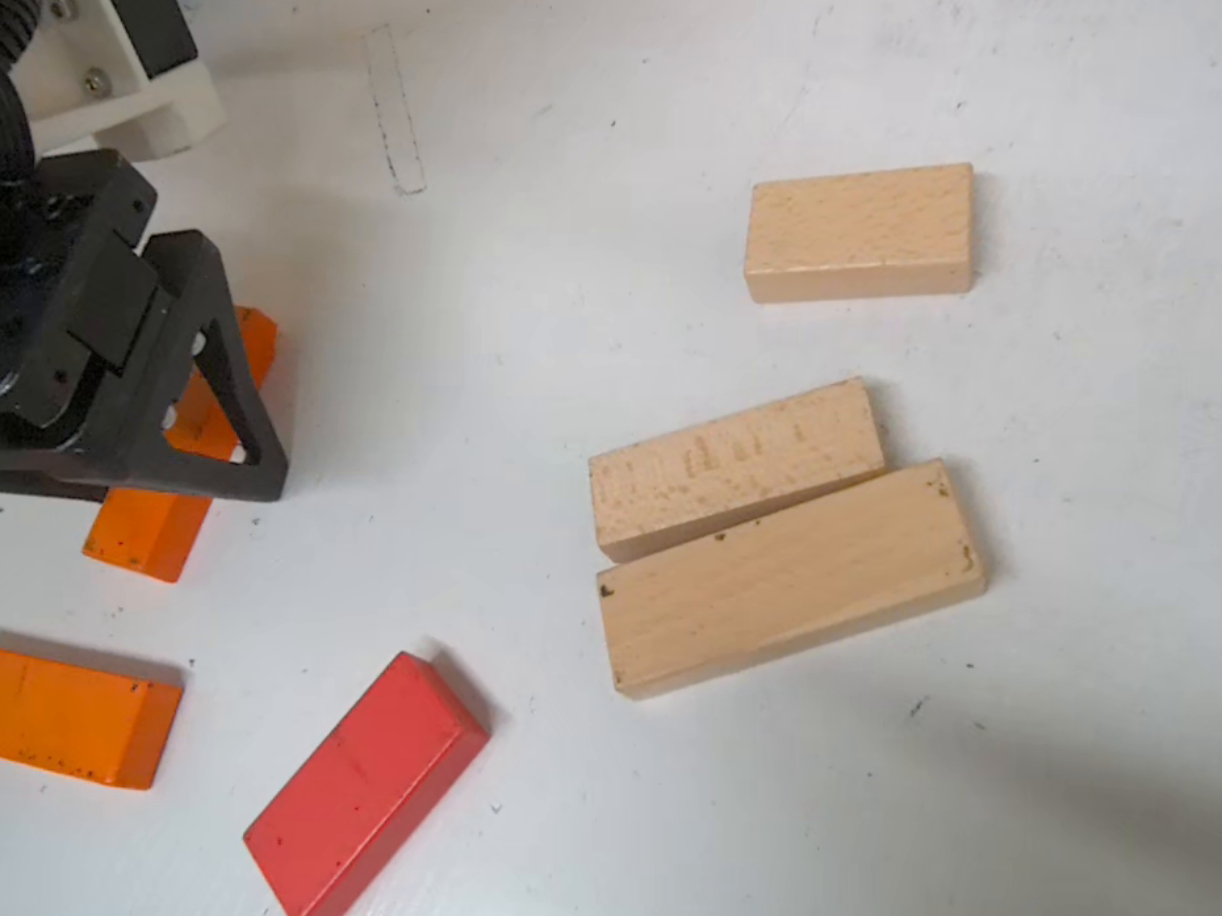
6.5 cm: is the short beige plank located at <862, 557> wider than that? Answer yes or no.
no
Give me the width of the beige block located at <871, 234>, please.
about 3.3 cm
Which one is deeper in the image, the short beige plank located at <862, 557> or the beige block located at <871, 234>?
the beige block
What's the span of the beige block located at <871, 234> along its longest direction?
about 6.0 cm
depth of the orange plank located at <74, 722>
about 27.0 cm
